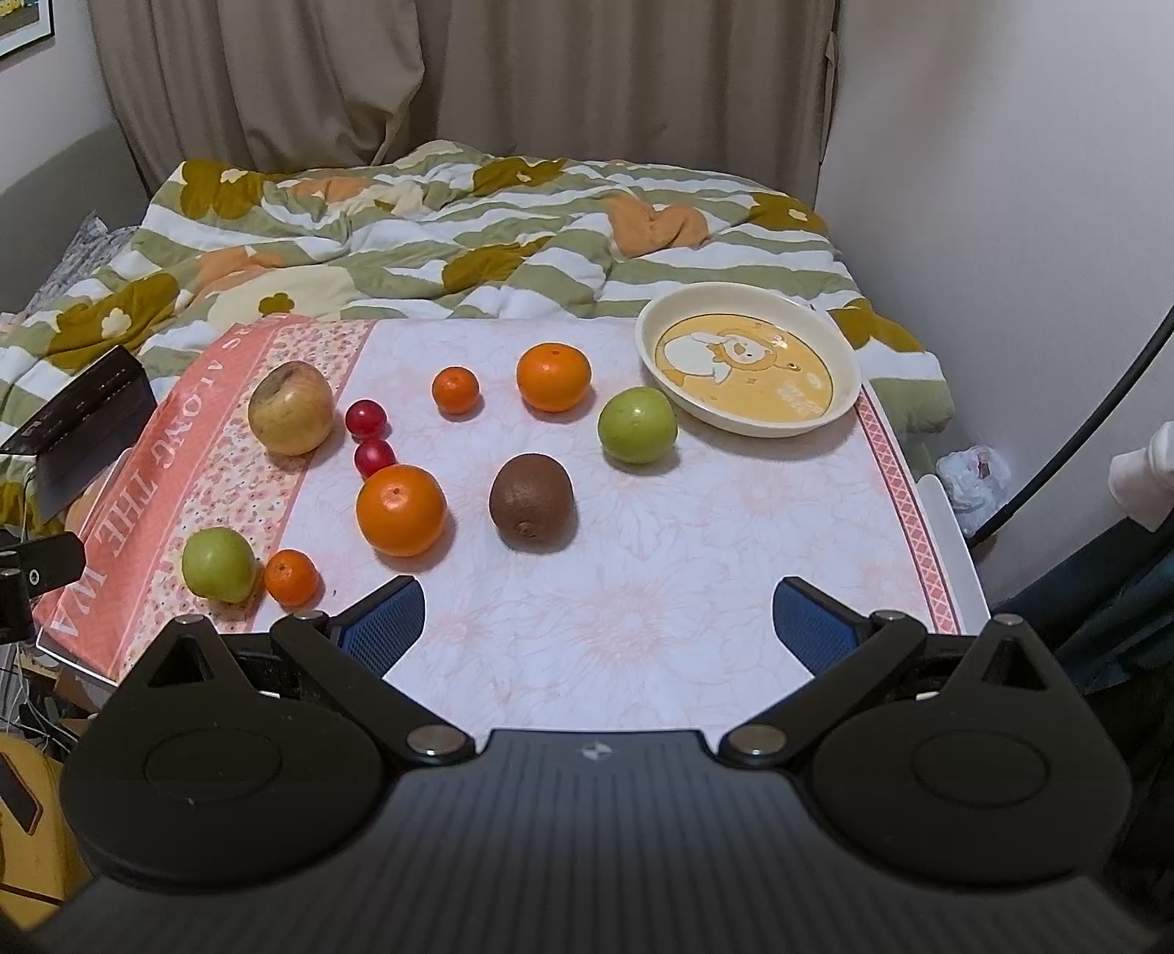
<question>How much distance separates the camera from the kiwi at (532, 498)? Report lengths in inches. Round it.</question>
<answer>The depth is 13 in.</answer>
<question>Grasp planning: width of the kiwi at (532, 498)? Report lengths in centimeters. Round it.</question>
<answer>The kiwi at (532, 498): about 5 cm.</answer>
